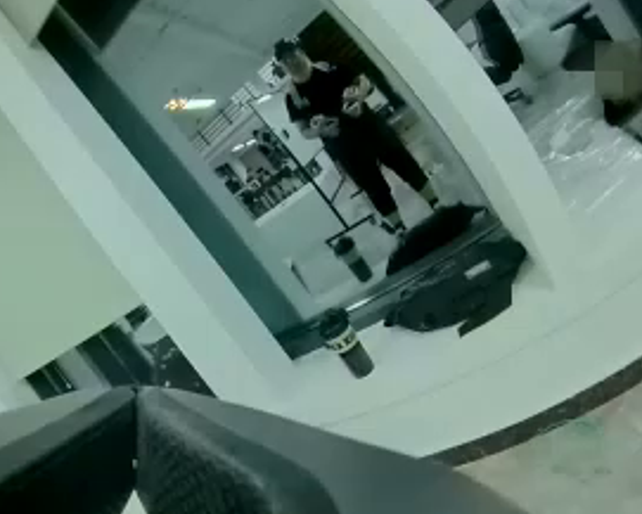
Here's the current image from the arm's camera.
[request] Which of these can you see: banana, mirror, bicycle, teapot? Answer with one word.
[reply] Mirror
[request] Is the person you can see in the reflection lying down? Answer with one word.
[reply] No
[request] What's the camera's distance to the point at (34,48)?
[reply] approx. 78.6 centimeters
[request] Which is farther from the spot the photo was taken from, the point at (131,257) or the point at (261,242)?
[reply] the point at (261,242)
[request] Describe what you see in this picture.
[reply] A tilted, green-tinted indoor view shows a mirror reflecting a standing person in dark clothes, with a dark cup and a black bag-like item on the pale surface in front of it.
